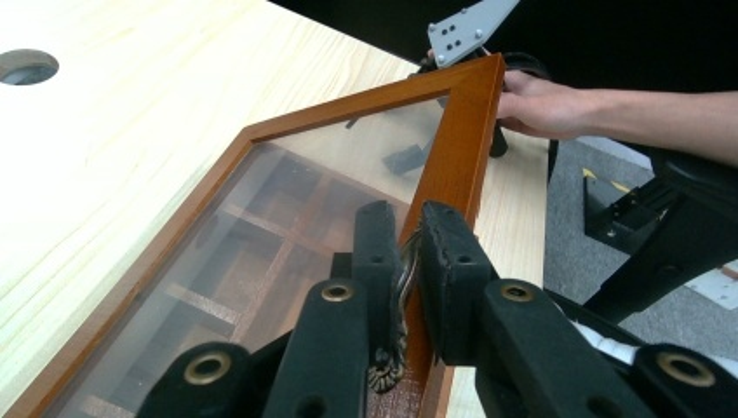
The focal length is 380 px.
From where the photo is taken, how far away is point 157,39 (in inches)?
16.00

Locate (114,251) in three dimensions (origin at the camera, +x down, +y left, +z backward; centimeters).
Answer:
(3.1, 18.8, -27.6)

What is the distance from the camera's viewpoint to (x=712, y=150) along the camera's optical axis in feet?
1.137

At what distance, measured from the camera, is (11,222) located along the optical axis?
26.8cm

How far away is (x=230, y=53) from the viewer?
16.74 inches

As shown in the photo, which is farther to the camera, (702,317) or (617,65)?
(702,317)

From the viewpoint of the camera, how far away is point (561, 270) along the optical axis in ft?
4.427

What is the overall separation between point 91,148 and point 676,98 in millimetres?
524

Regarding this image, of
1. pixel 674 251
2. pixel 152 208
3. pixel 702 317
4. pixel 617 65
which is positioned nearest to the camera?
pixel 152 208

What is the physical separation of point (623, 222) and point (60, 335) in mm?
1776

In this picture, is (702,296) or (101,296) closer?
(101,296)

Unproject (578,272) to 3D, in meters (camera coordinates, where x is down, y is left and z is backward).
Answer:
(0.230, -0.763, -1.369)

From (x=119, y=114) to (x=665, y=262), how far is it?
0.629 meters

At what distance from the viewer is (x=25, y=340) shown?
0.234 m

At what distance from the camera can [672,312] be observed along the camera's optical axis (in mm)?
1371

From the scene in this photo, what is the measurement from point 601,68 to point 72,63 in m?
0.717

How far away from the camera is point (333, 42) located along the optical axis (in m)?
0.487
